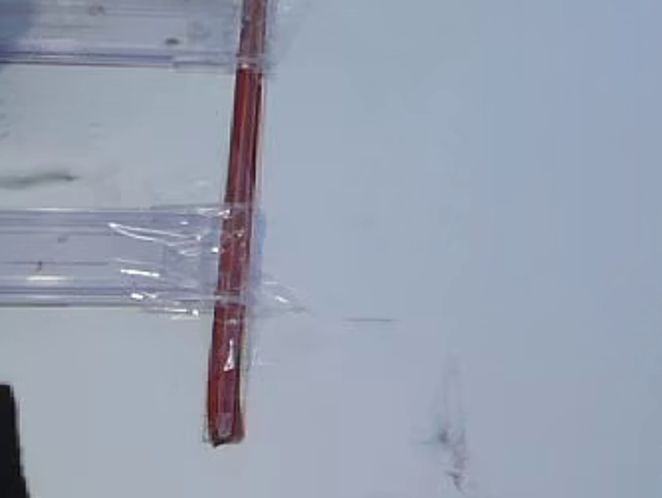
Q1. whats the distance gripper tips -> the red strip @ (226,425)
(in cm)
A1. 18.9 cm

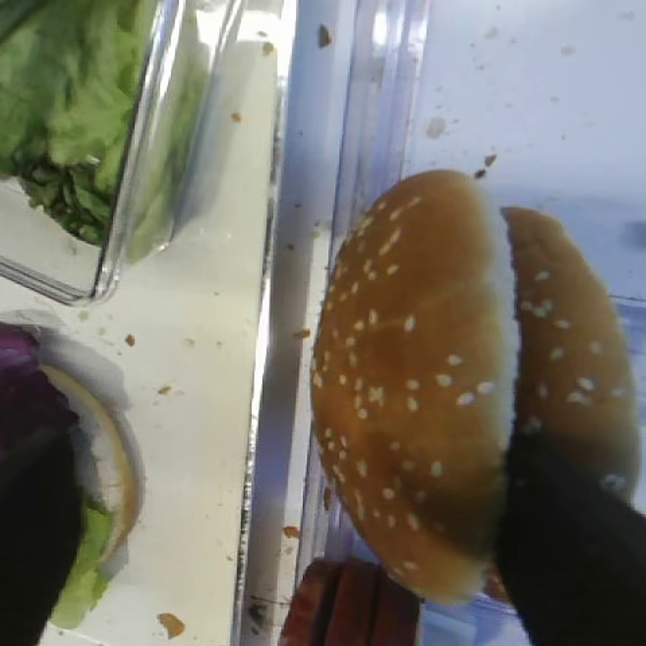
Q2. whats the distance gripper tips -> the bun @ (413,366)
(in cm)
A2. 3.2 cm

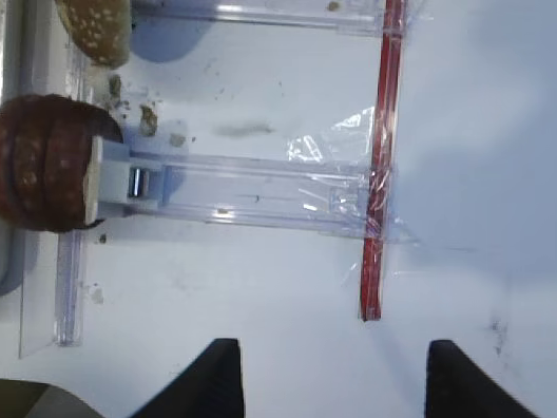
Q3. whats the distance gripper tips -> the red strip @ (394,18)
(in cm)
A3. 21.5 cm

